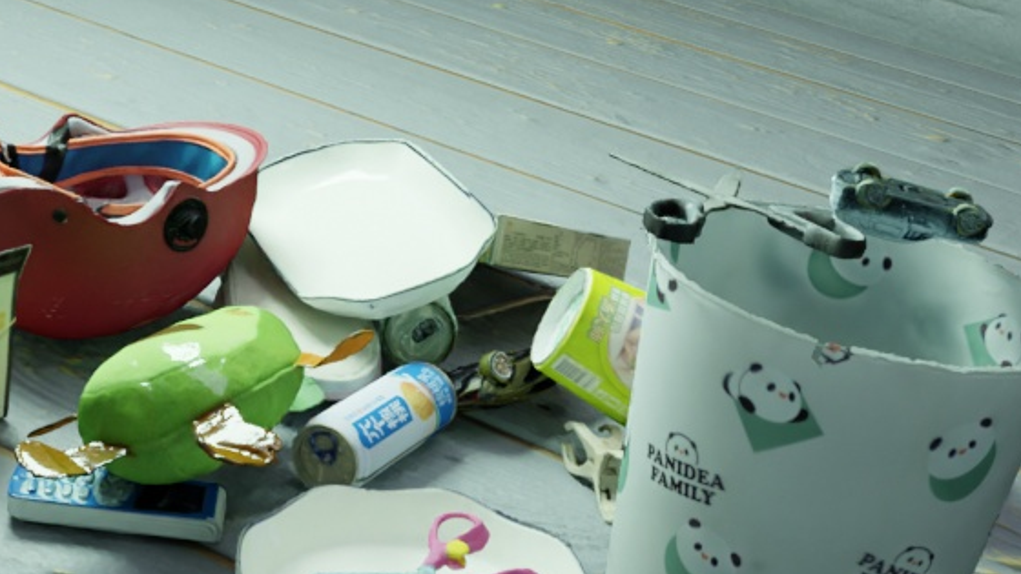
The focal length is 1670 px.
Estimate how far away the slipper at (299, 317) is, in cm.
125.1
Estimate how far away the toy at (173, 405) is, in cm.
100.9
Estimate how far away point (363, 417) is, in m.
1.082
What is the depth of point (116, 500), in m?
0.976
